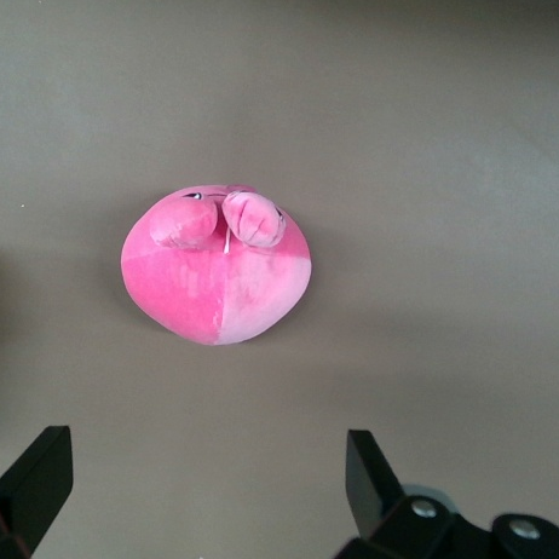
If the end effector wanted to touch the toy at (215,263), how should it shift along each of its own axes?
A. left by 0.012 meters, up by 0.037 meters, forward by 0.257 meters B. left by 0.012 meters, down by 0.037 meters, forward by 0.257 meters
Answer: A
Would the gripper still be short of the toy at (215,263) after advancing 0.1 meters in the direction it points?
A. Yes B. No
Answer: A
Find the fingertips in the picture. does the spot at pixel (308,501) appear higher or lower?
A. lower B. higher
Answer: A
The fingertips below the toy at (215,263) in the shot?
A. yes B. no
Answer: A
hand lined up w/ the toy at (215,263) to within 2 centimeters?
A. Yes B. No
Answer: B
